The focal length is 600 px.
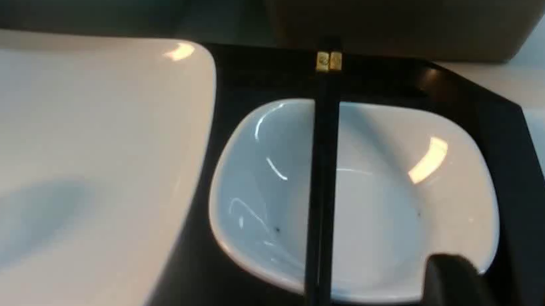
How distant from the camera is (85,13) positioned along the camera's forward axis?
1.333ft

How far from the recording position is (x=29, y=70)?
378mm

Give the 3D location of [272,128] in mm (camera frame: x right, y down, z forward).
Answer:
(0, -13, 313)

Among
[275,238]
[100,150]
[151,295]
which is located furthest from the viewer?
[100,150]

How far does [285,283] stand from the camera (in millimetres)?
240

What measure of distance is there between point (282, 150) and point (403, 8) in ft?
0.44

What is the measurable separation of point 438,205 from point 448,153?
0.03 metres

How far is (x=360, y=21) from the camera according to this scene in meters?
0.39

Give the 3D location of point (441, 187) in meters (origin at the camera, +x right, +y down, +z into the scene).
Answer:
(0.083, 0.017, 0.296)

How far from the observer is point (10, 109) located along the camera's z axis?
1.160 ft

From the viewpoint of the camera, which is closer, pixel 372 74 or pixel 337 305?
pixel 337 305

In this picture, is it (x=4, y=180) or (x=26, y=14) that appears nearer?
(x=4, y=180)

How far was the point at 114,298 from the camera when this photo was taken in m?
0.25

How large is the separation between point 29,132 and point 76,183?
0.177 feet

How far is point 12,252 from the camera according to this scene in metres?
0.28

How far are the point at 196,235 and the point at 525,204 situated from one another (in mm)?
153

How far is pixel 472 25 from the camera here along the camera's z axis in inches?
15.23

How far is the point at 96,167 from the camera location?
12.49 inches

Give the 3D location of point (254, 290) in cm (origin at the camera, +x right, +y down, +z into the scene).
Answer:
(-0.8, 6.1, 26.8)

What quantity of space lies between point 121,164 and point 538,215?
0.670ft

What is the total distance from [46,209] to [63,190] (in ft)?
0.04

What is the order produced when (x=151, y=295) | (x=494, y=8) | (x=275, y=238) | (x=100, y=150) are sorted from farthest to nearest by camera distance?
1. (x=494, y=8)
2. (x=100, y=150)
3. (x=275, y=238)
4. (x=151, y=295)

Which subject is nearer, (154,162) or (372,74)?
(154,162)
